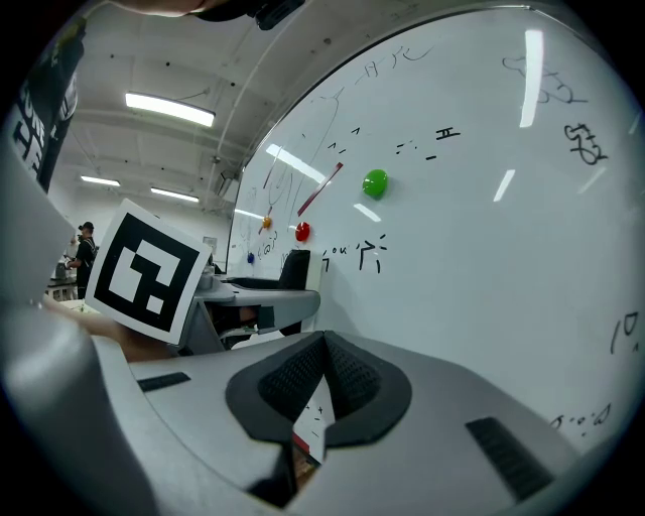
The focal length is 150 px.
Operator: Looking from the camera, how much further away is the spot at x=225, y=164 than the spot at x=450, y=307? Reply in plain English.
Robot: It's 231.5 centimetres farther away.
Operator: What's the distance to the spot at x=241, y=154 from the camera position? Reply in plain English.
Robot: About 228.6 centimetres.
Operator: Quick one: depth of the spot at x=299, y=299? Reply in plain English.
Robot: Approximately 13.9 centimetres.
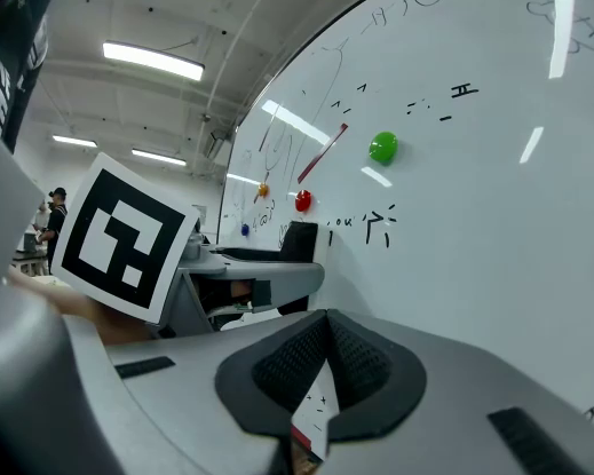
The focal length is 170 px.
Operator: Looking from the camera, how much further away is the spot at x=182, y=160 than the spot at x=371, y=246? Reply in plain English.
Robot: It's 351.0 centimetres farther away.
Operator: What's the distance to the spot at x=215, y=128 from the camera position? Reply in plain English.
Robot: About 272.8 centimetres.
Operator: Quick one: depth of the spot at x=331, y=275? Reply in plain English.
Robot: Approximately 18.4 centimetres.
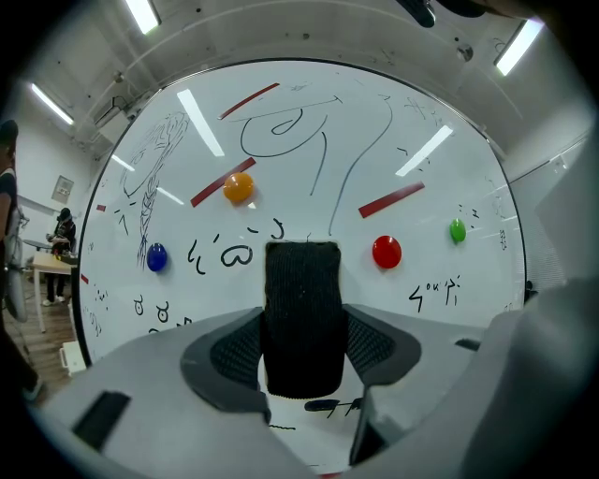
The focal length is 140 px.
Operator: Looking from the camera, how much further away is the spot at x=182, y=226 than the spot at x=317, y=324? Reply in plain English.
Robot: It's 2.0 centimetres farther away.
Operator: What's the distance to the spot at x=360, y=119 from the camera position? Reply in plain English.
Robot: About 15.5 centimetres.
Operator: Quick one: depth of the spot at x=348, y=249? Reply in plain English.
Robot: Approximately 12.0 centimetres.
